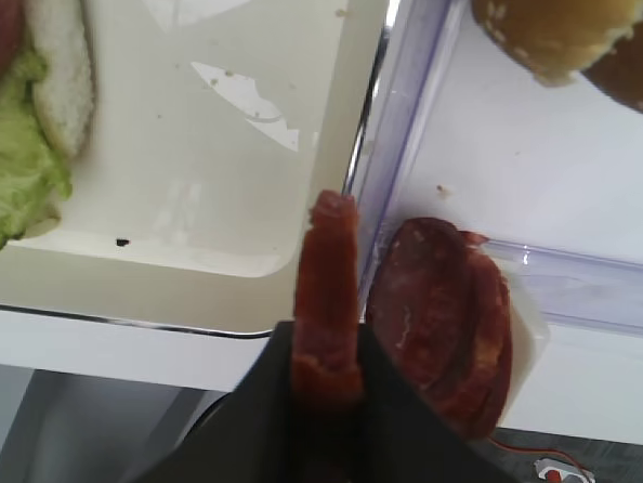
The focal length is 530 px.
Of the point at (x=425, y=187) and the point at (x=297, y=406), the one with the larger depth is the point at (x=425, y=187).
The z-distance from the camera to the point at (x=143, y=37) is 16.3cm.
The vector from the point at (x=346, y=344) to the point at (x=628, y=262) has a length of 17.9cm.
